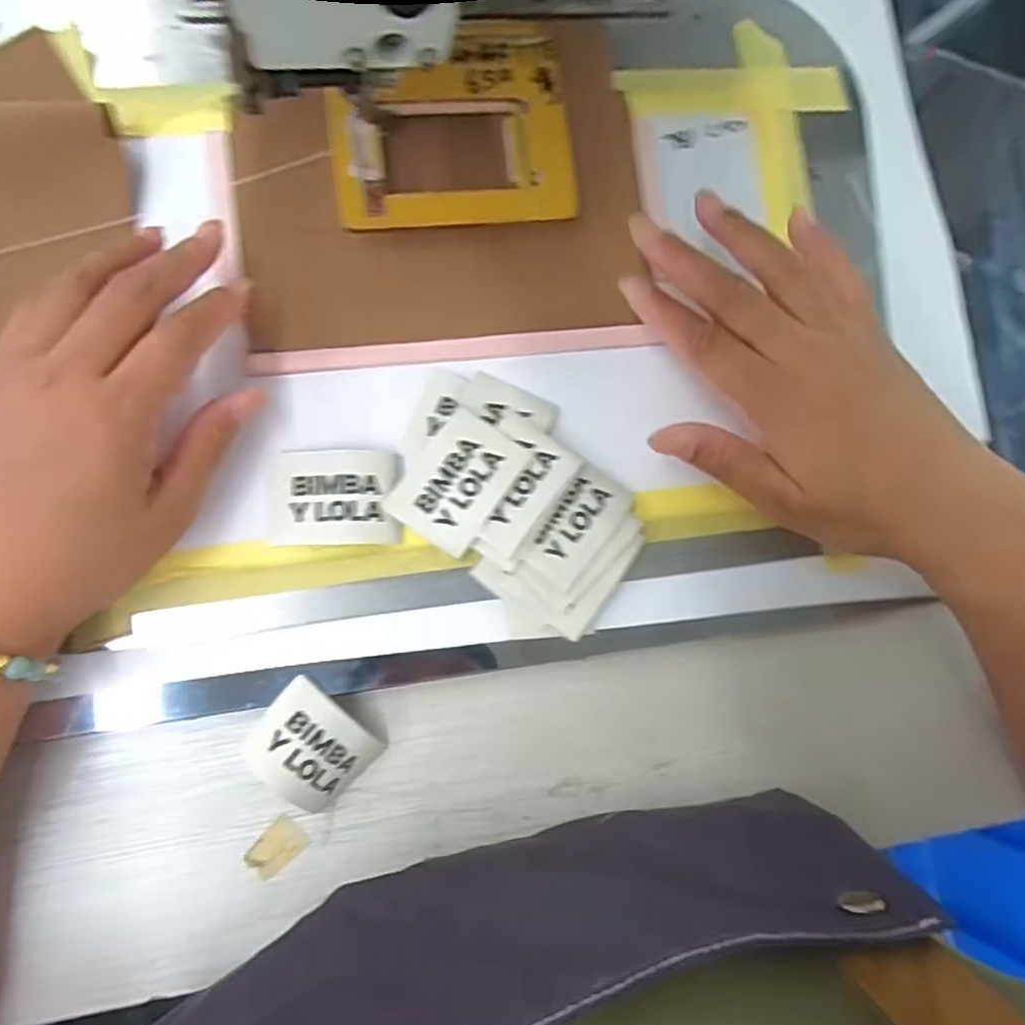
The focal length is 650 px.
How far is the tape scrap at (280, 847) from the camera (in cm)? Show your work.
Endpoints: (252, 870), (300, 825)
True size ~ 2.9 cm
Apparent size = sqrt((300 - 252)**2 + (870 - 825)**2) = 66 px
Depth = focal length * true size / apparent size = 650 * 2.9 / 66 = 28.6 cm
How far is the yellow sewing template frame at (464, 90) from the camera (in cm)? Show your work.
Endpoints: (326, 125), (568, 125)
True size ~ 10.8 cm
Apparent size = 568 - 326 = 242 px
Depth = focal length * true size / apparent size = 650 * 10.8 / 242 = 29.0 cm
